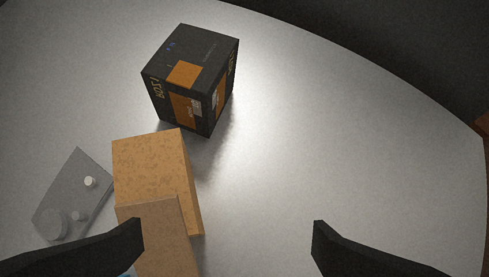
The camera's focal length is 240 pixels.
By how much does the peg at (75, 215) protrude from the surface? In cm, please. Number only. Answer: 1.1
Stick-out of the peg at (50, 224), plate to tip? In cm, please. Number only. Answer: 1.1
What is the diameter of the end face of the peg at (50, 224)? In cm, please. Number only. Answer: 3.4
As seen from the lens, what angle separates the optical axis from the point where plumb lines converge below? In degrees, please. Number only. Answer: 25
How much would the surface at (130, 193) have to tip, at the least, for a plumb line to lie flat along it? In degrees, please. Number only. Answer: 90
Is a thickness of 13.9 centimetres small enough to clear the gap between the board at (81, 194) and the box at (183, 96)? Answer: no
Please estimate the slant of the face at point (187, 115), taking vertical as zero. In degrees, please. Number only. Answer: 0
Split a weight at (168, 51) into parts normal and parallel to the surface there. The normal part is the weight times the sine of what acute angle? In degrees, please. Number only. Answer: 90
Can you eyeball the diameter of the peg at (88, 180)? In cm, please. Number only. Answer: 1.0
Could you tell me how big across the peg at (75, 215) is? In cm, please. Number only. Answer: 1.0
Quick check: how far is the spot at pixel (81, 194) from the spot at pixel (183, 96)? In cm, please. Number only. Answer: 15.5
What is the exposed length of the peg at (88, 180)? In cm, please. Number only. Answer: 0.8
